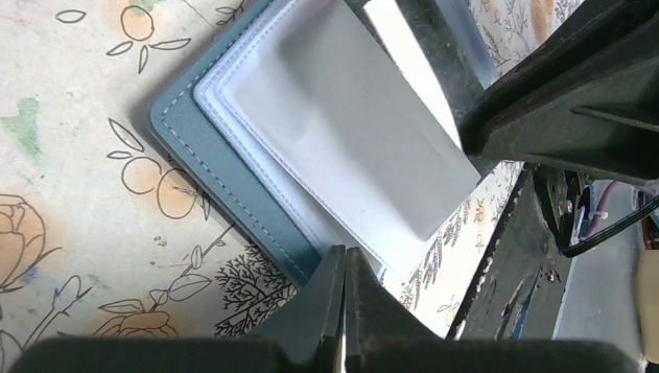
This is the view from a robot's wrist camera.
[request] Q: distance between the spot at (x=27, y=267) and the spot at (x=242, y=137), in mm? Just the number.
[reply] 56
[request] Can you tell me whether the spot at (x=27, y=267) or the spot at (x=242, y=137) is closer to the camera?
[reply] spot at (x=27, y=267)
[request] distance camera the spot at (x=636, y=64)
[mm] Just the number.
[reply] 140
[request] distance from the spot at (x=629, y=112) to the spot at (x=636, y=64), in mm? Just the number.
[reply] 25
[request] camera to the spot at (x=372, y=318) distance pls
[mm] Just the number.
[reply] 86
